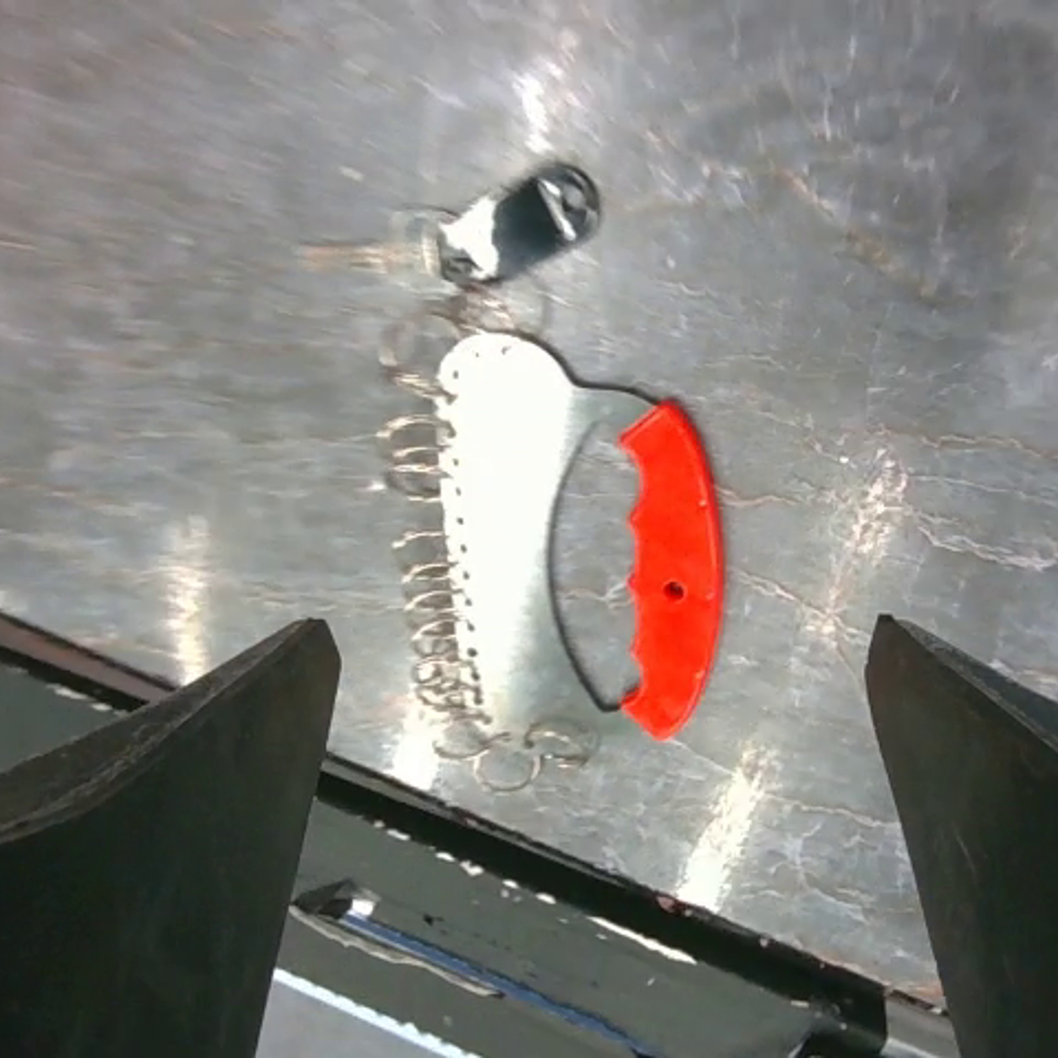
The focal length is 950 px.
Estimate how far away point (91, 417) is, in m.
0.331
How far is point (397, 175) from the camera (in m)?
0.264
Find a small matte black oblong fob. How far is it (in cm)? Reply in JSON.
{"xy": [523, 221], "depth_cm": 26.0}
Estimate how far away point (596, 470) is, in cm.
28.9
